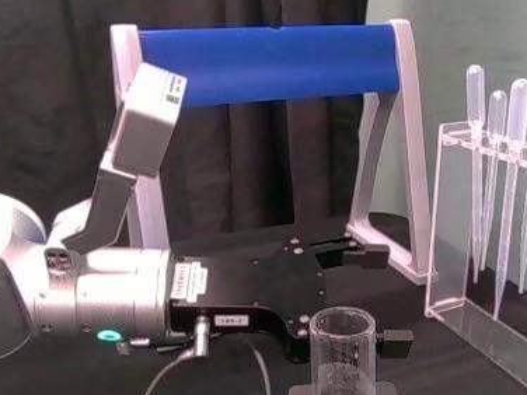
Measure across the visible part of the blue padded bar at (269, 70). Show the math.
Real size: about 6.9 cm
Opposite edges: (268, 26), (270, 99)
Apparent size = sqrt((270 - 268)^2 + (99 - 26)^2) = 73 px
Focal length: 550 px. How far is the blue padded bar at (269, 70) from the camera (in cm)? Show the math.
Depth = focal length * real size / apparent size = 550 * 6.9 / 73 = 52.0 cm
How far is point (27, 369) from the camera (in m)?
0.478
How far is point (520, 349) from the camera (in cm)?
48.5
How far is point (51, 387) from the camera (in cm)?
45.5
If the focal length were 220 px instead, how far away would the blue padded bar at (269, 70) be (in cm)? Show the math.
Depth = focal length * real size / apparent size = 220 * 6.9 / 73 = 20.8 cm
